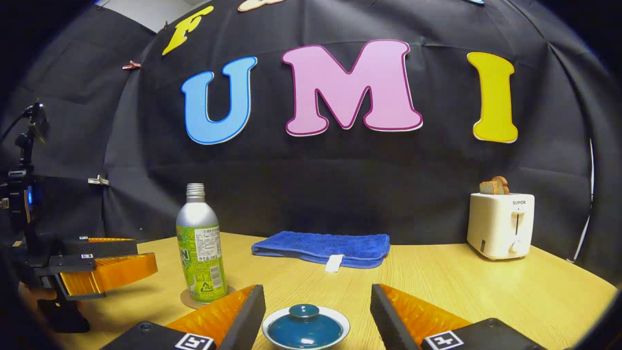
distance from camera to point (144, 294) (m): 0.229
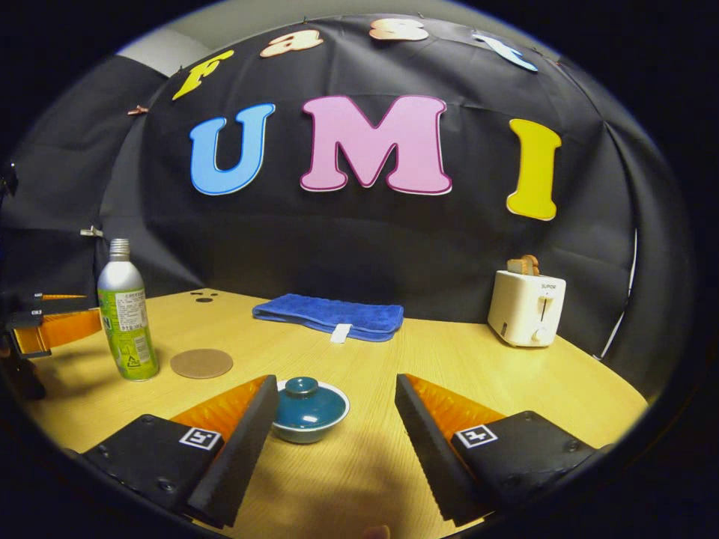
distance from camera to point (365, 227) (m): 0.588
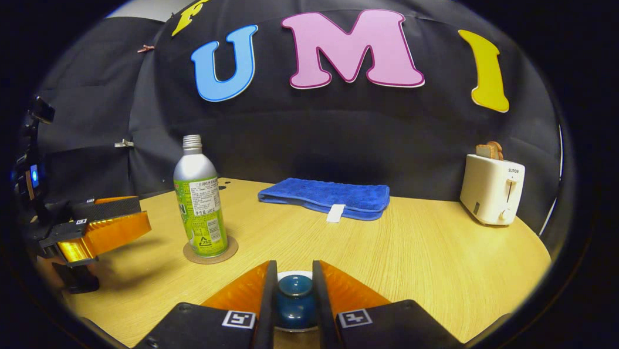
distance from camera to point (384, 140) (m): 0.483
